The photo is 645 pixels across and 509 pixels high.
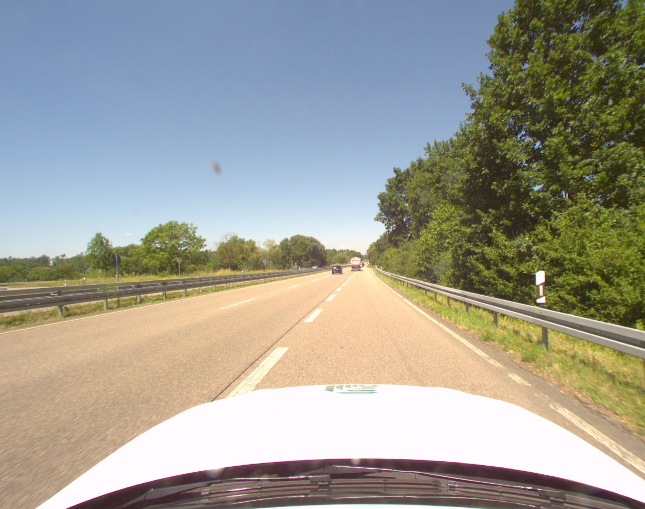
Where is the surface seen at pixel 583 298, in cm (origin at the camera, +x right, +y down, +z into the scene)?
(646, 106, 748)

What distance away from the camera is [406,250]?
3402cm

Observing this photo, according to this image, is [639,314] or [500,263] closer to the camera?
[639,314]

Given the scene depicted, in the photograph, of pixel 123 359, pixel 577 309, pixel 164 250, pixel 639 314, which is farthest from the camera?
pixel 164 250

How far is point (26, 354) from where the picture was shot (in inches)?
253

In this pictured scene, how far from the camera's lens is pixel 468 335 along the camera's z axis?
266 inches

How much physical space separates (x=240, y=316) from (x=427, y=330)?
238 inches

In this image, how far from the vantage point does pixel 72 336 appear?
8.24 m

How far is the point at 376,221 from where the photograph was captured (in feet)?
124

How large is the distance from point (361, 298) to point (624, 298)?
10662 millimetres

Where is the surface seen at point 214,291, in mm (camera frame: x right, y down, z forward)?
(-7257, 2515, 22597)

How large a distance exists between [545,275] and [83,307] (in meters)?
16.7

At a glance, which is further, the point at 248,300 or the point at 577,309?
the point at 248,300

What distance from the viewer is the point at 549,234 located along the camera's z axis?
839 cm

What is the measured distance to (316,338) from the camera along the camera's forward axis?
7027 mm

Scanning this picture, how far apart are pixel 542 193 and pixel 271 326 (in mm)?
8210

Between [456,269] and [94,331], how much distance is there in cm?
1355

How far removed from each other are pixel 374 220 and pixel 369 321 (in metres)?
30.1

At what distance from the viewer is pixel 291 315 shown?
10679mm

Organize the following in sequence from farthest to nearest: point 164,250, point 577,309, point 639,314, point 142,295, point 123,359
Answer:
point 164,250, point 142,295, point 577,309, point 639,314, point 123,359

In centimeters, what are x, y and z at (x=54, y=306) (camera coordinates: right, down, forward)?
(-882, 171, 1143)

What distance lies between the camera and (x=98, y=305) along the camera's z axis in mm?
14379

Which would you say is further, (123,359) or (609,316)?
(609,316)
